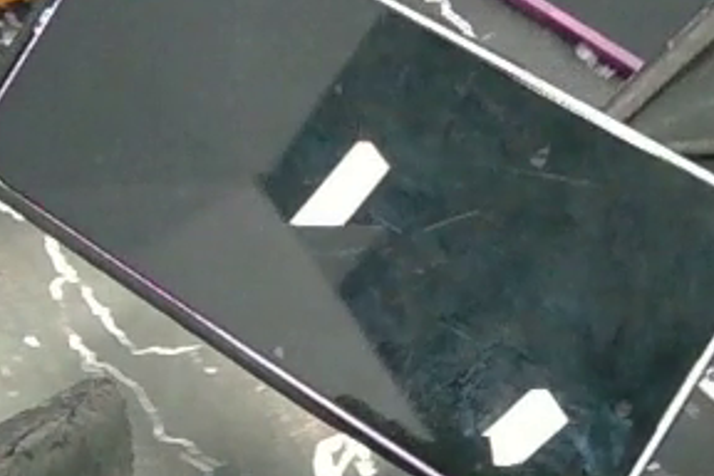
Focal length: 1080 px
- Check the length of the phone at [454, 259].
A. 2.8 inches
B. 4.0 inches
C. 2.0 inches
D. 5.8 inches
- D. 5.8 inches
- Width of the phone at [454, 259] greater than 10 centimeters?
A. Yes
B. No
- B. No
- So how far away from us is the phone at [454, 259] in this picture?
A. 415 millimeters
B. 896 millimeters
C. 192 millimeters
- C. 192 millimeters
